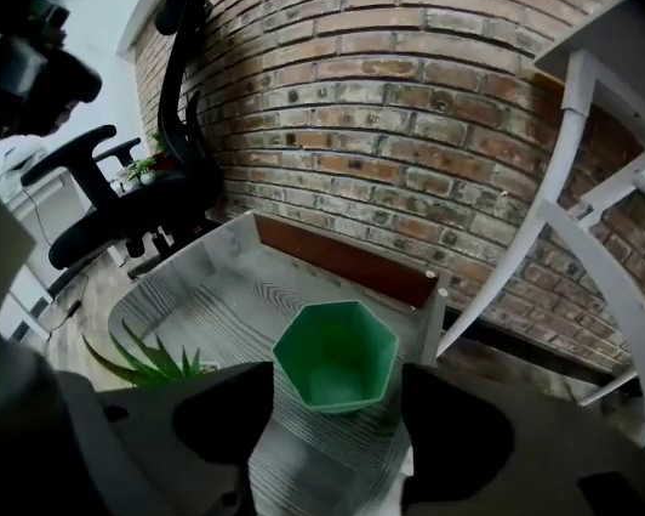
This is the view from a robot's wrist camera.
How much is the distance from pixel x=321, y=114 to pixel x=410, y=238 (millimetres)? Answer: 391 mm.
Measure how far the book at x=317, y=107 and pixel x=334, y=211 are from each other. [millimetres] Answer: Not visible.
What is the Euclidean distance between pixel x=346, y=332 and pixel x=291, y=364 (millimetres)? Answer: 48 mm.
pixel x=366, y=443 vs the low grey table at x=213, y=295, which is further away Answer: The low grey table at x=213, y=295.
